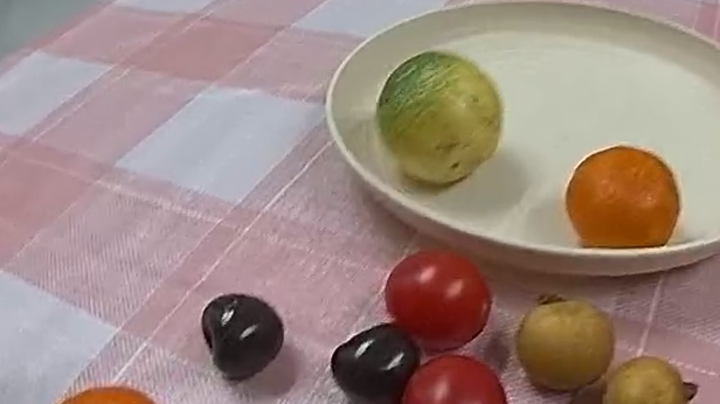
Using the wrist camera's axes, express the position of the mottled green fruit at (438, 117) relative to the shallow cream oval plate at (621, 57) as left/right, up/down and forward/back distances.
(1) 0.09 metres right; 0.05 metres up; 0.10 metres back
(2) 0.09 metres left; 0.05 metres up; 0.10 metres back
(3) 0.09 metres right; 0.05 metres down; 0.10 metres back
(4) 0.09 metres left; 0.05 metres down; 0.10 metres back
Answer: 4
Is the mottled green fruit at (438, 117) too wide to fit between gripper fingers that open to 0.032 metres?
(1) Yes
(2) No
Answer: 1
